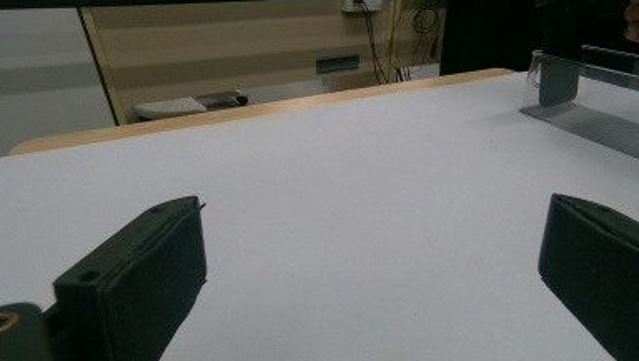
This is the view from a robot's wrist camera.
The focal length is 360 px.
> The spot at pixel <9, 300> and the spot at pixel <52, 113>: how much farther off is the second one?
1.008 m
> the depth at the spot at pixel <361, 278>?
0.215 m
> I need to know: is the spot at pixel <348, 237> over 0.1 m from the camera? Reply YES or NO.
YES
